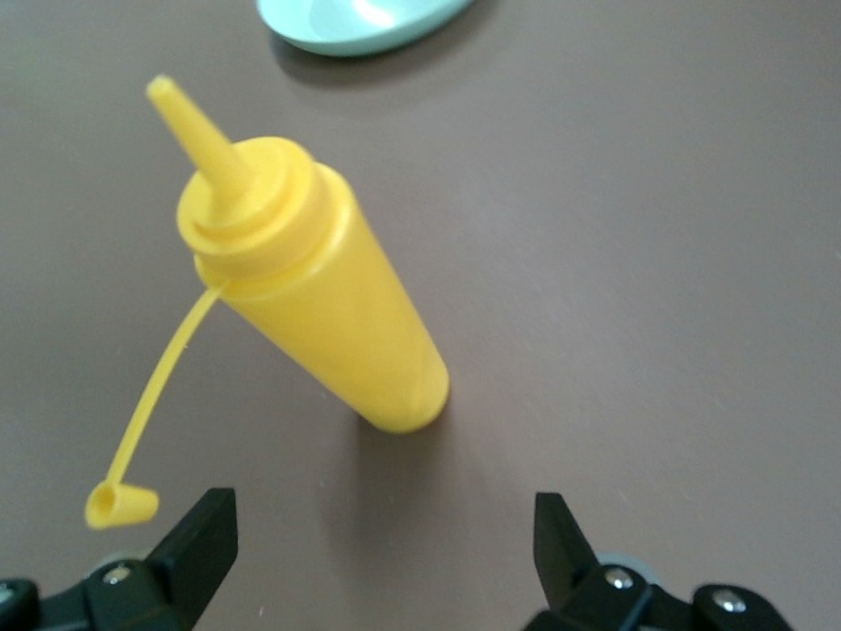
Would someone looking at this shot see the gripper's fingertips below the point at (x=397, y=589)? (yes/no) No
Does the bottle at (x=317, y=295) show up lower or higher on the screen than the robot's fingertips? Higher
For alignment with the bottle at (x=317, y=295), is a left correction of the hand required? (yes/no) Yes
